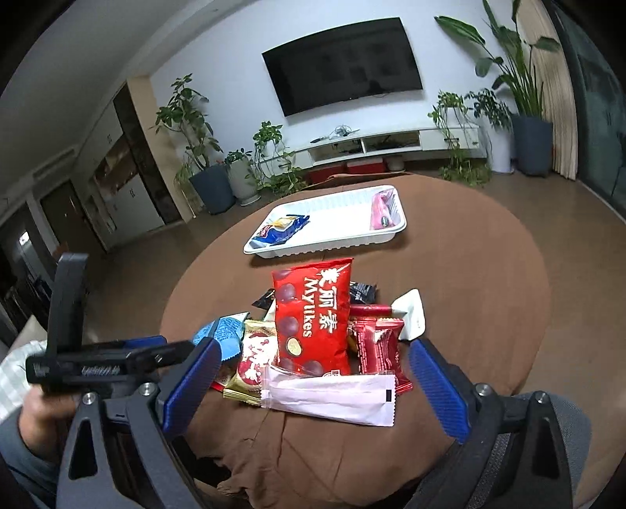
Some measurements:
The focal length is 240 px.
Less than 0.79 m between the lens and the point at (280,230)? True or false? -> True
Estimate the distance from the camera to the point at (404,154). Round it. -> 2.1 m
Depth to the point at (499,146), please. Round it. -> 1.6 m
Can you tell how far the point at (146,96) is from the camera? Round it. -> 2.1 m
